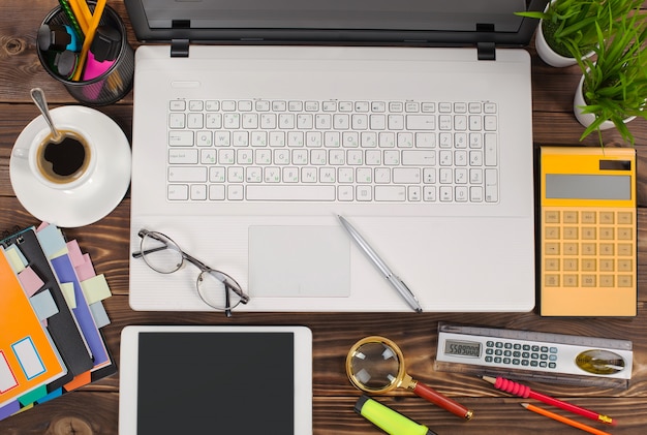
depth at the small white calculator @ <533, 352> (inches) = 39.5
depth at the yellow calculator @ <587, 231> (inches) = 38.8
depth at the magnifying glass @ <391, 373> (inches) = 39.4
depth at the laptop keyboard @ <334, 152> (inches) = 38.2
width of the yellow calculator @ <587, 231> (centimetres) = 9.8
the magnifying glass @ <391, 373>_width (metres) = 0.051
